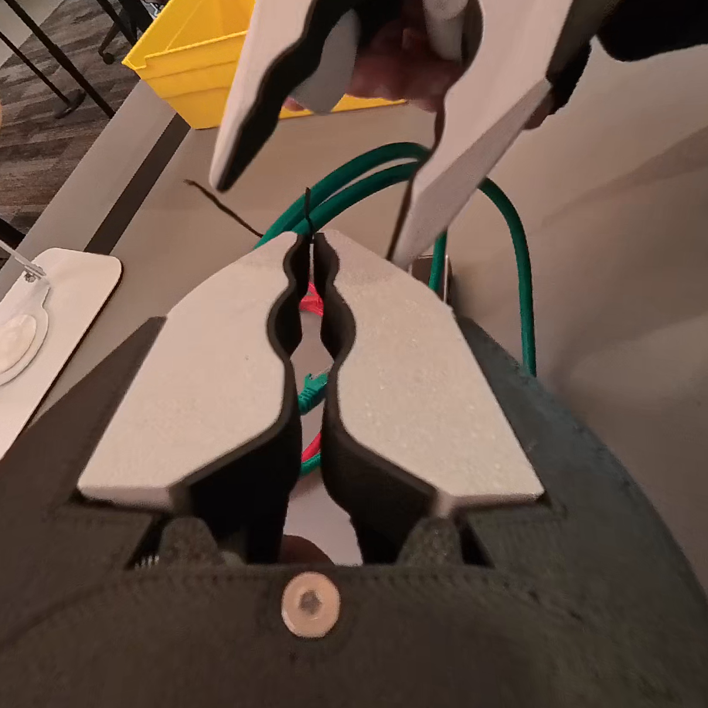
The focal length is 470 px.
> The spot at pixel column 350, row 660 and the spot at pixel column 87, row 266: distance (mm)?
around 505 mm
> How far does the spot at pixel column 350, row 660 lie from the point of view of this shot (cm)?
around 5.1 cm
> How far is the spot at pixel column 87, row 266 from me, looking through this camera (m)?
around 0.456 m
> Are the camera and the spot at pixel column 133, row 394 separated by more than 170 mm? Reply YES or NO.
NO
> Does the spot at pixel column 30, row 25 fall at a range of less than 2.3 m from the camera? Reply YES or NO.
YES
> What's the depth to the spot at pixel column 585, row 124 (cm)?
around 31.7 cm
